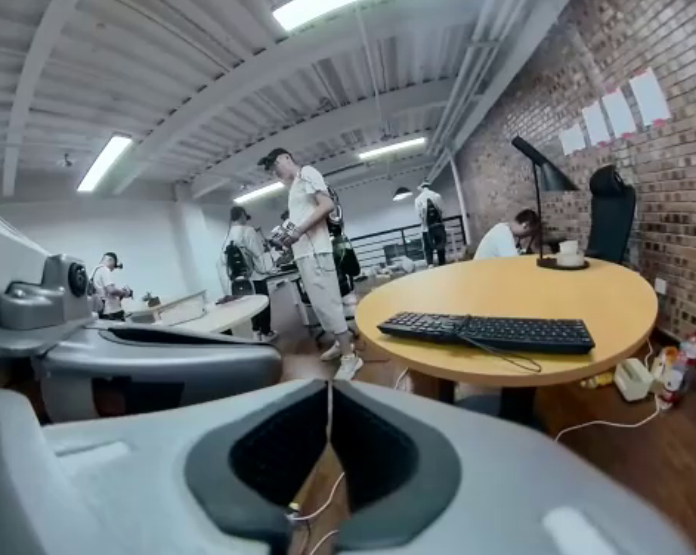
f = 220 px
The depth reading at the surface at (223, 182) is 11.9 feet.
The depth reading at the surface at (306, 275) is 5.5 feet.
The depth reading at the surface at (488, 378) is 1.1 feet.
